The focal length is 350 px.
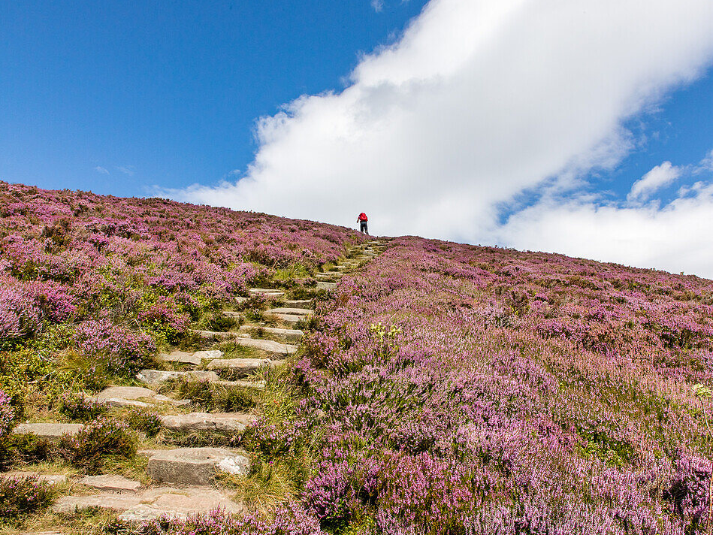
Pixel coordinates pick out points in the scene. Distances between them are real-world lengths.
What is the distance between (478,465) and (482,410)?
2.89ft

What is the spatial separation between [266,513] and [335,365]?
7.41 feet

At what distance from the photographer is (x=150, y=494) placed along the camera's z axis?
322cm

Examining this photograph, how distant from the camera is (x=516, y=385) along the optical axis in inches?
175

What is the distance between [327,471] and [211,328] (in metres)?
4.45

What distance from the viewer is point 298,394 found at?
487cm

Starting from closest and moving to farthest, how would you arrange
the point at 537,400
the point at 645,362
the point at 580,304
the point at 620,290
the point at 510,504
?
1. the point at 510,504
2. the point at 537,400
3. the point at 645,362
4. the point at 580,304
5. the point at 620,290

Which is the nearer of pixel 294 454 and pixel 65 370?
pixel 294 454

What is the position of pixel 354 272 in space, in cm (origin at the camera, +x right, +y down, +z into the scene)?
(-4, 19, 1237)

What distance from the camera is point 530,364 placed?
503 centimetres

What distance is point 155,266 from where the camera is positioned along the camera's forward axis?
8386 millimetres

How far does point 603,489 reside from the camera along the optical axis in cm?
265

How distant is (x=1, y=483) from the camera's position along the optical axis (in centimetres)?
293

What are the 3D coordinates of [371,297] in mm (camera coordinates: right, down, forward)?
(376, 751, 8600)

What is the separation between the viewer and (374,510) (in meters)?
2.94

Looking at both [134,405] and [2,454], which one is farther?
[134,405]

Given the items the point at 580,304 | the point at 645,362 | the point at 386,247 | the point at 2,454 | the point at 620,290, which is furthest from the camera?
the point at 386,247

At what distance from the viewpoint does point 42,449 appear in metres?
3.51

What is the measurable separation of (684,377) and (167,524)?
6.56 meters

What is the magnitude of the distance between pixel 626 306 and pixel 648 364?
4209mm

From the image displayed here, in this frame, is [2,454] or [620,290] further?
[620,290]

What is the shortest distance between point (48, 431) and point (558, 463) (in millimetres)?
4948

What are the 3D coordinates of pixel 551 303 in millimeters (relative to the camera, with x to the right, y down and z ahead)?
(5147, 950, 9185)
